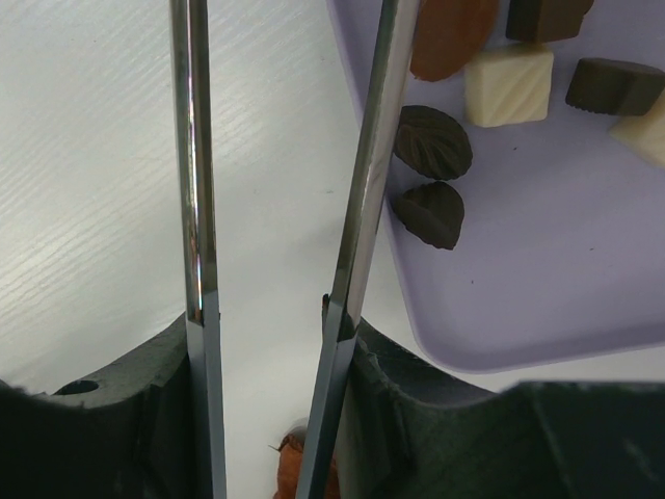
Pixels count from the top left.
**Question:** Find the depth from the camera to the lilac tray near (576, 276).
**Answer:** 20.7 cm

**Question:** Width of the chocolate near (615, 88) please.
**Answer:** 1.7 cm

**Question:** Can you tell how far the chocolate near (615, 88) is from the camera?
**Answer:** 14.9 cm

